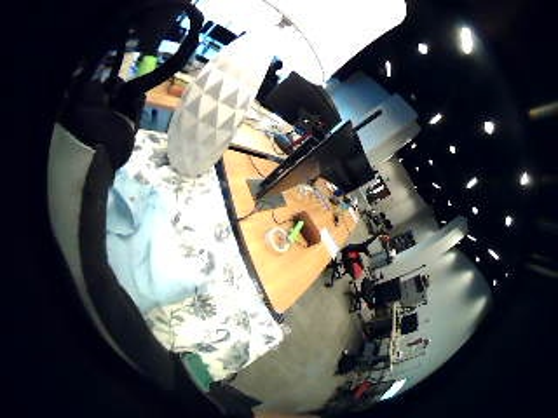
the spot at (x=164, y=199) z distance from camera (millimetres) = 288
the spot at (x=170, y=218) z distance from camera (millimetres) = 277
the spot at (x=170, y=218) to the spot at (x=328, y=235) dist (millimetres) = 919
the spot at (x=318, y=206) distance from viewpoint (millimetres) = 1051
